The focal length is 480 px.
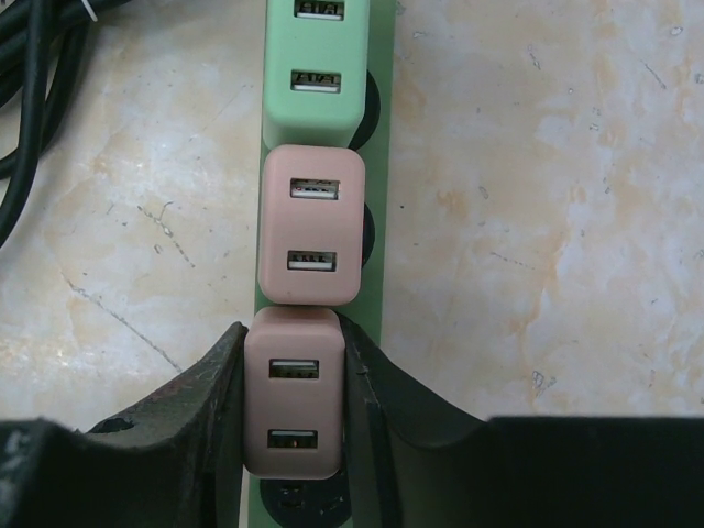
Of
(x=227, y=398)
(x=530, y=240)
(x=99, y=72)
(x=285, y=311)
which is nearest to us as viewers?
(x=227, y=398)

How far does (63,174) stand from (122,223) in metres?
0.029

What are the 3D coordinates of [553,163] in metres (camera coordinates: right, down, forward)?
(0.087, -0.044, 0.214)

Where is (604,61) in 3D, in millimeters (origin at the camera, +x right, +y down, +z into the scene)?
(110, -89, 217)

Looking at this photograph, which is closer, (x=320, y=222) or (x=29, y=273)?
(x=320, y=222)

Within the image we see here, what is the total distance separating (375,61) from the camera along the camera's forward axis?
16.8cm

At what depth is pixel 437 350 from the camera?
0.207 m

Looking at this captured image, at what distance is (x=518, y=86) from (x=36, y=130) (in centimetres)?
19.0

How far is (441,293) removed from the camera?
8.12 inches

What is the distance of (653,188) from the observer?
22.4cm

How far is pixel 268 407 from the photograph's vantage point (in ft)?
0.376

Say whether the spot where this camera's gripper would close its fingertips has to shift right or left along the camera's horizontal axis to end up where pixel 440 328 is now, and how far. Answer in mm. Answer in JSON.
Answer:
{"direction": "right", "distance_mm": 54}

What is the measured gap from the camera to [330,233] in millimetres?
118

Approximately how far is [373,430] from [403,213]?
0.419 feet

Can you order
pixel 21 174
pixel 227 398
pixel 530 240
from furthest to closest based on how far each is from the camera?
pixel 530 240 → pixel 21 174 → pixel 227 398

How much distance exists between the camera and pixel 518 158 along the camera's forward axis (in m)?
0.211

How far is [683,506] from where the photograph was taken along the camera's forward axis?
0.106 feet

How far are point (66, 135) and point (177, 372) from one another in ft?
0.336

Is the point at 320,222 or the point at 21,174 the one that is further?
the point at 21,174

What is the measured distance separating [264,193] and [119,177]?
94 mm

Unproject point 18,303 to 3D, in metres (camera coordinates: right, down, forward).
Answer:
(-0.130, 0.015, 0.173)

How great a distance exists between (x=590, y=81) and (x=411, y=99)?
8.1 centimetres

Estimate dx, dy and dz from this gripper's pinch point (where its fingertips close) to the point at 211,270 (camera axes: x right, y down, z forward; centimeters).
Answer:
(-4.0, -1.9, 3.9)

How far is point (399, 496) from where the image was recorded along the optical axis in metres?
0.066

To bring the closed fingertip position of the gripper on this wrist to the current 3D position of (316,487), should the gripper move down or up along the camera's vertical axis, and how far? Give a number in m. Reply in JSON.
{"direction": "down", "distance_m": 0.057}

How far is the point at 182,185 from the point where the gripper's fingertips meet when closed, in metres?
0.082
